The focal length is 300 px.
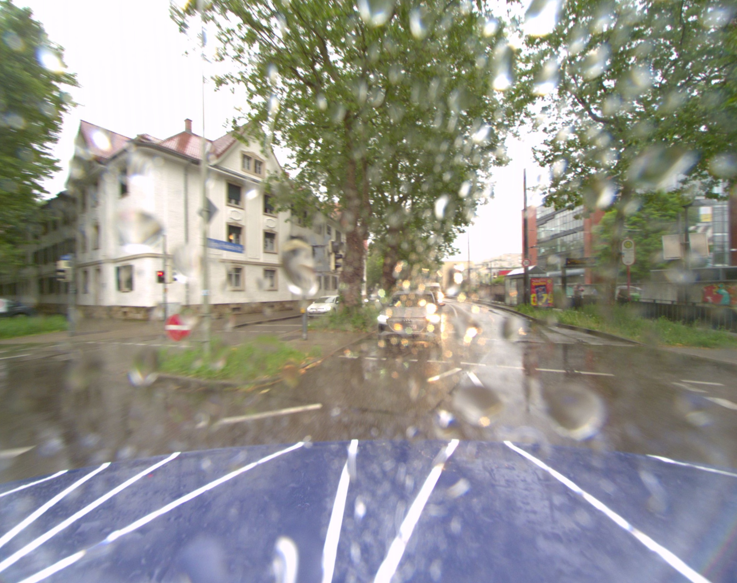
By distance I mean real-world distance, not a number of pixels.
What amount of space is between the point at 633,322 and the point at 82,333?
23.2 m

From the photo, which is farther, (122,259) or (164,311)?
(122,259)

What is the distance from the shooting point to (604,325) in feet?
39.4

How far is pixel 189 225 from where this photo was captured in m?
18.2

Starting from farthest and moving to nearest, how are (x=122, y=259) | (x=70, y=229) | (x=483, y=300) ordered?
(x=483, y=300), (x=70, y=229), (x=122, y=259)

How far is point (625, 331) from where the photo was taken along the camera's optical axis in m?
10.8

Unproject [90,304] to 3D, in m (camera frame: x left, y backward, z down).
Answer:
(20.05, -20.46, 0.94)

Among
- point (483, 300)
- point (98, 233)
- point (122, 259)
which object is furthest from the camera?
point (483, 300)

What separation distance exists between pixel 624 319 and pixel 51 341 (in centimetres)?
2252

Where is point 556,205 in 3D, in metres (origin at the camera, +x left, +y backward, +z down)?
(-9.14, -15.02, -4.17)

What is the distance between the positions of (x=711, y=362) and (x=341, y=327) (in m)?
10.4

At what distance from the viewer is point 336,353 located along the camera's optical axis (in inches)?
323

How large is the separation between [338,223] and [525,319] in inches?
958

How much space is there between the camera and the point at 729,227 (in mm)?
37489

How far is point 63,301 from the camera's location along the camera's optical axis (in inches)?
994

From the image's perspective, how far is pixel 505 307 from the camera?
26229 mm

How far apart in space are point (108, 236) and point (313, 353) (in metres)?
19.9

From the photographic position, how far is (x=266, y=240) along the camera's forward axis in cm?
2685

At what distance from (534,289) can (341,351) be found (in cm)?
1527

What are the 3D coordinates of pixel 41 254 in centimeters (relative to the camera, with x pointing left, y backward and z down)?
(3378, -2913, -379)

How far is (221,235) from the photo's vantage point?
774 inches

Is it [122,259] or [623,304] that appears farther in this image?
[122,259]

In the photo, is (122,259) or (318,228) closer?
(122,259)
